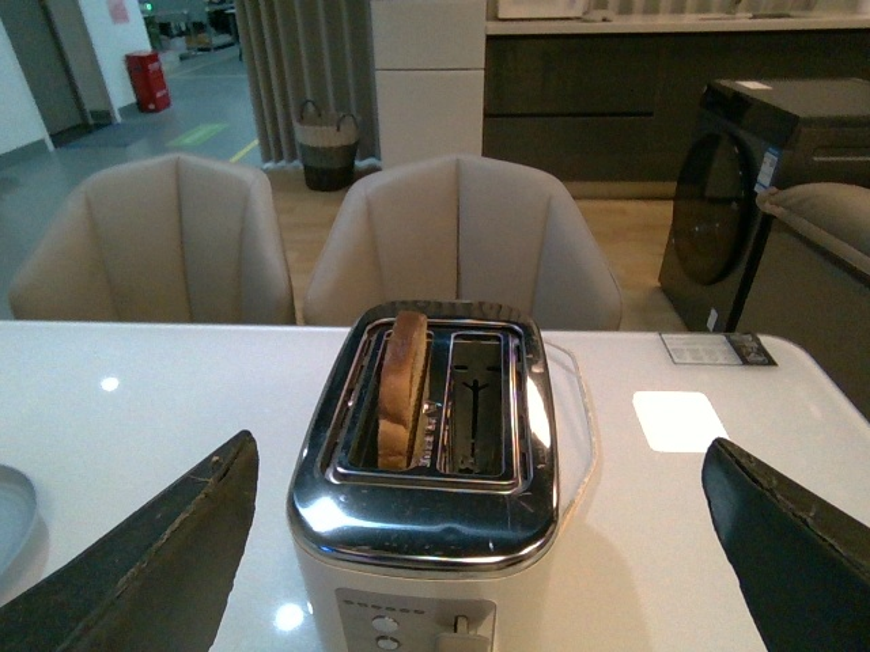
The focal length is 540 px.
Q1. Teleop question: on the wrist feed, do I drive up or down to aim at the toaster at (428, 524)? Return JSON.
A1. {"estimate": "down"}

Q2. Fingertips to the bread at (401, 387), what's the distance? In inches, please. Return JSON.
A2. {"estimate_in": 8.2}

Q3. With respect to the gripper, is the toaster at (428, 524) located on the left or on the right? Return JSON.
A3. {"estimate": "left"}

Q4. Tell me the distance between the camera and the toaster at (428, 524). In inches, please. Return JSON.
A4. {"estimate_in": 10.4}

